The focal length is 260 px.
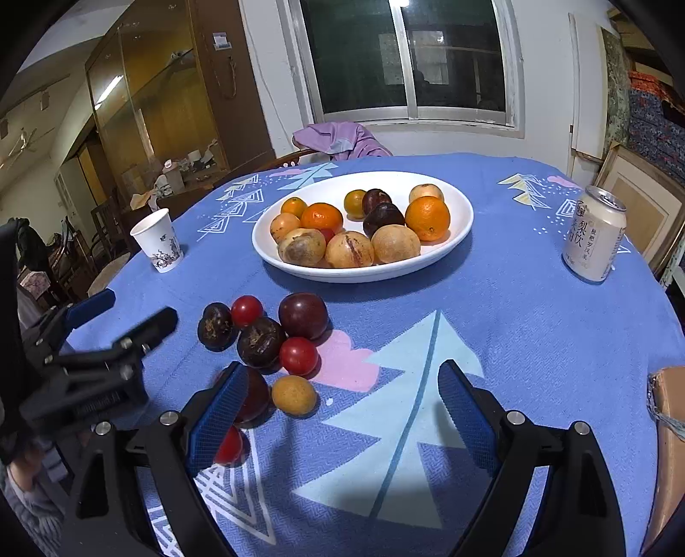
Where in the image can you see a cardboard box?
[665, 449]

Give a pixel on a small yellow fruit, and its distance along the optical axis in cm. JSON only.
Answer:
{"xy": [293, 395], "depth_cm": 15.1}

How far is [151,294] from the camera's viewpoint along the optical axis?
0.307m

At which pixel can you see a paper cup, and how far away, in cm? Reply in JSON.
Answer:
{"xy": [158, 239], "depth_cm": 31.1}

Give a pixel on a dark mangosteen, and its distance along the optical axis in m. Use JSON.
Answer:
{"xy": [215, 326], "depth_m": 0.206}

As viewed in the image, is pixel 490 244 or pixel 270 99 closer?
pixel 490 244

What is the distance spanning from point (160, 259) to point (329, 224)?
27.1 centimetres

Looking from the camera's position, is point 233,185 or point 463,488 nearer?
point 463,488

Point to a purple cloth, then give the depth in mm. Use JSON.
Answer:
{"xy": [342, 139], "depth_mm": 980}

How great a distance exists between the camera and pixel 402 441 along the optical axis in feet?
0.455

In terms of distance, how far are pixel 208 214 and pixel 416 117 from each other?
3.946 ft

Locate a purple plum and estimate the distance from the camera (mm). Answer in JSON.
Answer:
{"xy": [302, 316], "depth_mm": 189}

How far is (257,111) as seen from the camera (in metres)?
1.150

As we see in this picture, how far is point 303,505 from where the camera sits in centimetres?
11.6

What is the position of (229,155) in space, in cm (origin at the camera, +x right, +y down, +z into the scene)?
(-55.0, -65.1, 105.2)

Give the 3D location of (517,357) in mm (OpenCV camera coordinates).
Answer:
(129, 48, 162)

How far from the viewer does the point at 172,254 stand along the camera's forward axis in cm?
34.2

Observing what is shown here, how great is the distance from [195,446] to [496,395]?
6.74 inches

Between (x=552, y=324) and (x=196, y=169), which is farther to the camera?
(x=196, y=169)

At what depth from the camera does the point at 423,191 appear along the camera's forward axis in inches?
11.40

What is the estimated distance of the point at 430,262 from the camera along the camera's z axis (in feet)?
0.709

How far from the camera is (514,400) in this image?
0.139 meters

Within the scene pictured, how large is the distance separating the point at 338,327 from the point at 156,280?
31.3 centimetres
